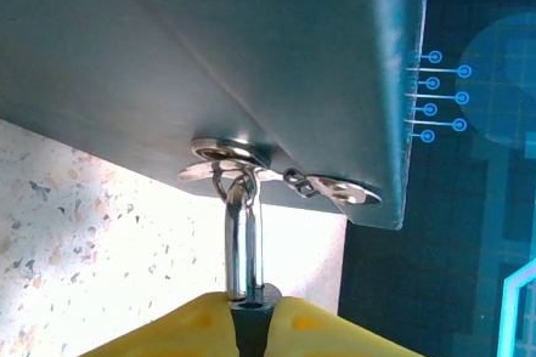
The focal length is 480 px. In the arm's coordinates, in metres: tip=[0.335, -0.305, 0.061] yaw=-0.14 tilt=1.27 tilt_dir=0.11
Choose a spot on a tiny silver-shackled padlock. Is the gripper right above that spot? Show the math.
Tiny silver-shackled padlock: at (243, 237)
Spot straight below the gripper: (48, 283)
Offset right in the picture: about 0.002 m
Offset up in the picture: about 0.017 m
Picture right, in the arm's axes = (cos(yaw), sin(yaw)) = (cos(-0.14), sin(-0.14)) = (0.990, -0.140)
Picture up, in the arm's axes = (-sin(yaw), cos(yaw)) = (0.140, 0.990)
Move = offset right * picture right + offset up * picture up = 0.002 * (0.990, -0.140) + 0.017 * (0.140, 0.990) = (0.004, 0.017) m
Target = tip + move = (0.335, -0.305) + (0.004, 0.017) = (0.339, -0.288) m
Distance to move = sqrt(0.004^2 + 0.017^2) = 0.017 m
Lined up (within 0.02 m)? 0.017 < 0.02, so yes
